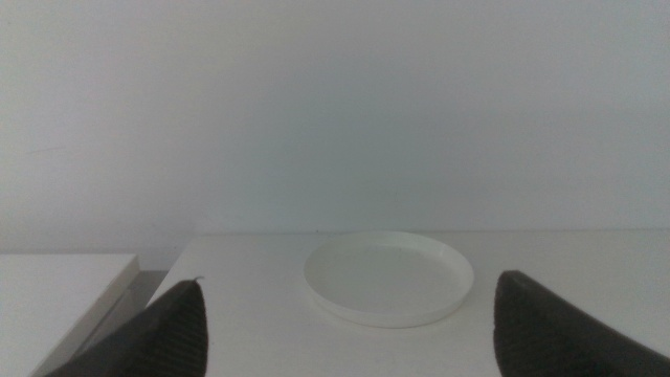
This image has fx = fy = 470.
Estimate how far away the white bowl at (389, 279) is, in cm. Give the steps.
Real span ≈ 18.0 cm
Opposite edges: (306, 279), (472, 279)
Span in pixels = 472 − 306 = 166 px
Distance = focal length × real span ÷ span in pixels = 470 × 18.0 ÷ 166 = 51.0 cm
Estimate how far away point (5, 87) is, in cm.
59.6
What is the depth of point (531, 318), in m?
0.10
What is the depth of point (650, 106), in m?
0.60
